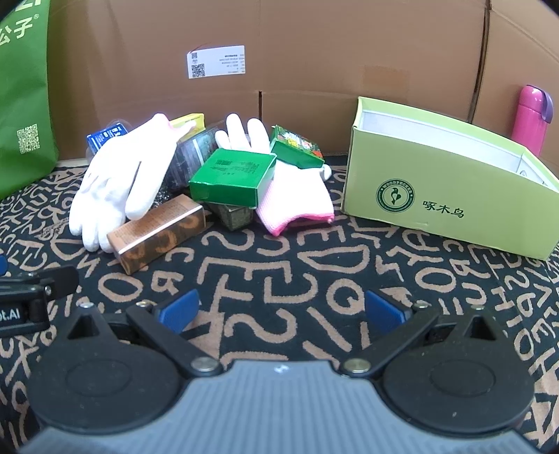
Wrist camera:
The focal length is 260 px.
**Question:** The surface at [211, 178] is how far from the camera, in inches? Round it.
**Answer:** About 8 inches.

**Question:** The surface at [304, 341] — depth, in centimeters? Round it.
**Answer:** About 15 centimeters.

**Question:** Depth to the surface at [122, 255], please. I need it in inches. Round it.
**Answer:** About 7 inches.

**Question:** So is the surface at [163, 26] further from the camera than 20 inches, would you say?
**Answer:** Nope.

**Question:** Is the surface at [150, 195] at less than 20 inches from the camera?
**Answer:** Yep.

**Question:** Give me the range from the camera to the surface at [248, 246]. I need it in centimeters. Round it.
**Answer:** About 22 centimeters.

